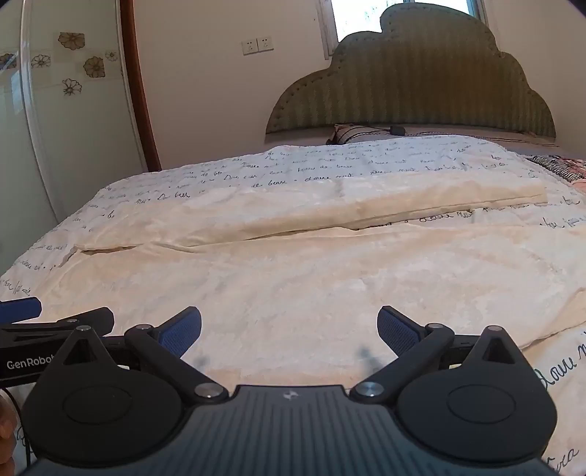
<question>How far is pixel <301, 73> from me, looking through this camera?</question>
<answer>Looks like 130.9 cm.</answer>
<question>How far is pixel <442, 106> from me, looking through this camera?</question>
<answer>Looks like 129.0 cm.</answer>
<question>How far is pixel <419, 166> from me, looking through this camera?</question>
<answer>Looks like 50.8 cm.</answer>
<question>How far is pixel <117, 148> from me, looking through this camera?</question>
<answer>Looks like 124.3 cm.</answer>
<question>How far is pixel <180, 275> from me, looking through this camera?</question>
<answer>Looks like 28.0 cm.</answer>
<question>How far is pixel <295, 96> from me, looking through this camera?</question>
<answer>Looks like 134.5 cm.</answer>
